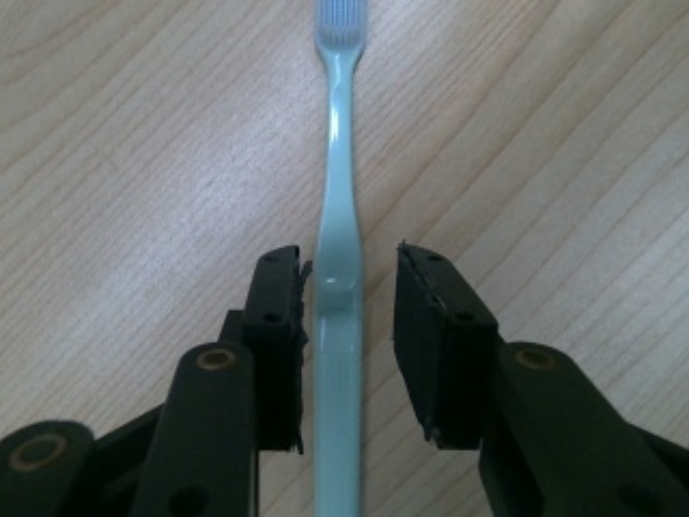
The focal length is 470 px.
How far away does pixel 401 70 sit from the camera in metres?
0.118

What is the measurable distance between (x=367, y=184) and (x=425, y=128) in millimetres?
20

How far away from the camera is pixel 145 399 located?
0.426ft

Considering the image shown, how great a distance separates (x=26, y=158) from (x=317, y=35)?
8.4 cm

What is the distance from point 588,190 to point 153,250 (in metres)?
0.115

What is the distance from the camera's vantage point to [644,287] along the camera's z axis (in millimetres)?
128

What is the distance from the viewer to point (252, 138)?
0.392 ft

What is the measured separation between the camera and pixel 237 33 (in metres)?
0.116

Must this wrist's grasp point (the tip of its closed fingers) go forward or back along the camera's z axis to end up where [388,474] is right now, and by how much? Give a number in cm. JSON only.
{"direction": "forward", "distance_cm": 2.1}

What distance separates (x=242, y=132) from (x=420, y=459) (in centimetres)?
10.3

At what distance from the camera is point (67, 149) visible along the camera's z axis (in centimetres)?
11.9

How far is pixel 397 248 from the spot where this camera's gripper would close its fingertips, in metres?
0.018

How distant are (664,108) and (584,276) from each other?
45mm

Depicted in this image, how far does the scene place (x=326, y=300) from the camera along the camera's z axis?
10.5 cm

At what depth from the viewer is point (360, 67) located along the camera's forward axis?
0.387 ft

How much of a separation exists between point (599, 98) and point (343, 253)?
0.242 feet

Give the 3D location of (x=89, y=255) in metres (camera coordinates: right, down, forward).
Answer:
(-0.071, -0.001, 0.123)

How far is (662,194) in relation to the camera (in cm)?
12.4

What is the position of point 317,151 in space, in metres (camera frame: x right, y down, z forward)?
(-0.007, -0.027, 0.121)

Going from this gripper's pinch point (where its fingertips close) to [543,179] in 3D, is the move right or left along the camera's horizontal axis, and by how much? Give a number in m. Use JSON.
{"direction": "right", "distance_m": 0.051}

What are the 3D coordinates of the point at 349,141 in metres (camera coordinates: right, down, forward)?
(0.001, -0.030, 0.119)

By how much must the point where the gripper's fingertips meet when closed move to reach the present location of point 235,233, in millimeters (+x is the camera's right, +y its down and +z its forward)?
(-28, -14, 9)
